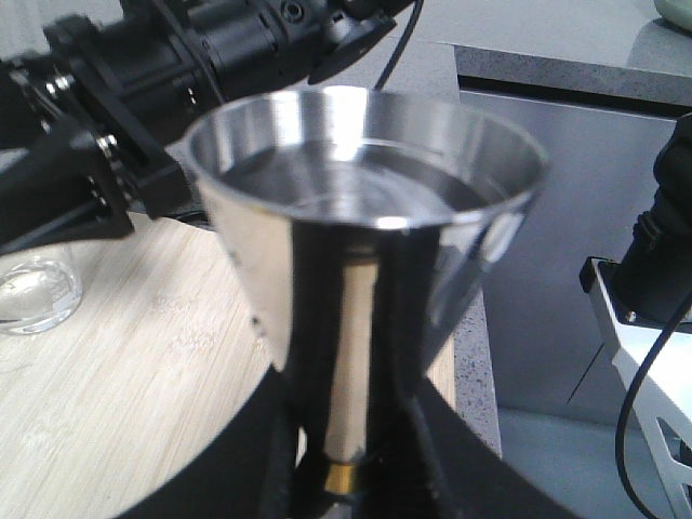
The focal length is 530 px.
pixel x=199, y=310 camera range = 28.2 cm
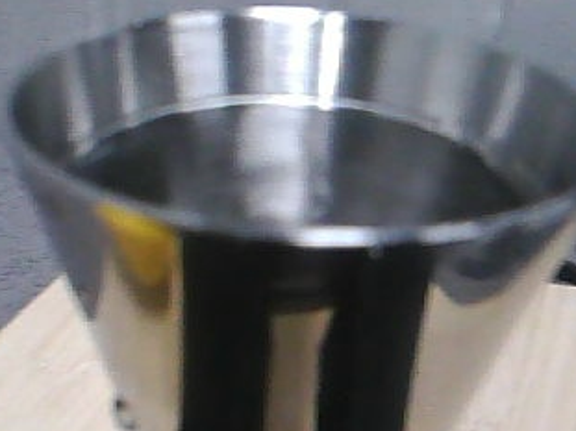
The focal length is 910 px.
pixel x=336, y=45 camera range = 10.6 cm
